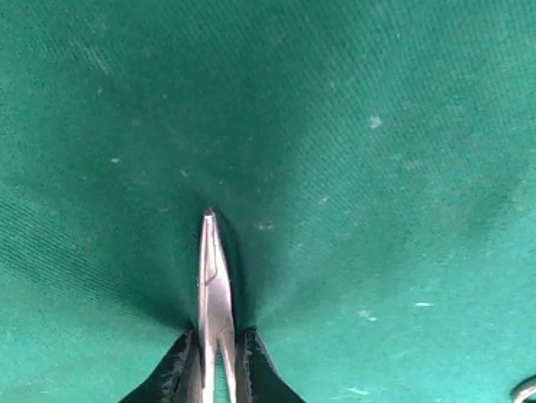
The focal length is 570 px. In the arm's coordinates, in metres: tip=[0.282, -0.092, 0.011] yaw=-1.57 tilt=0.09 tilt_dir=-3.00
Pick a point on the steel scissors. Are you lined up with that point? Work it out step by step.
Steel scissors: at (216, 308)
Spot straight below the gripper: (221, 337)
Gap right in the picture: about -0.001 m
Gap up in the picture: about 0.023 m
Picture right, in the arm's axes = (cos(yaw), sin(yaw)) = (cos(-1.57), sin(-1.57)) = (0.001, -1.000)
Picture up, in the arm's axes = (-sin(yaw), cos(yaw)) = (1.000, 0.001)
Move = gap right * picture right + gap up * picture up = -0.001 * (0.001, -1.000) + 0.023 * (1.000, 0.001) = (0.023, 0.001) m
Target = tip + move = (0.282, -0.092) + (0.023, 0.001) = (0.305, -0.091) m
Distance to move = sqrt(0.023^2 + 0.001^2) = 0.023 m
Lined up (within 0.02 m)? 0.023 >= 0.02, so no
